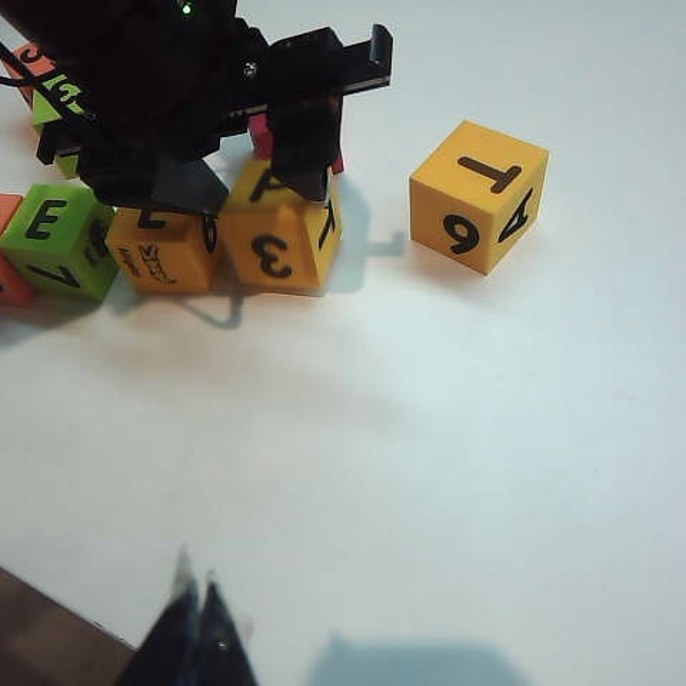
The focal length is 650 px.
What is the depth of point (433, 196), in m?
0.341
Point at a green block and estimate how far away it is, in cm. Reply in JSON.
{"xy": [53, 242], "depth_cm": 37.5}
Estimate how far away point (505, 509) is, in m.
0.293
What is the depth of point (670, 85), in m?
0.404
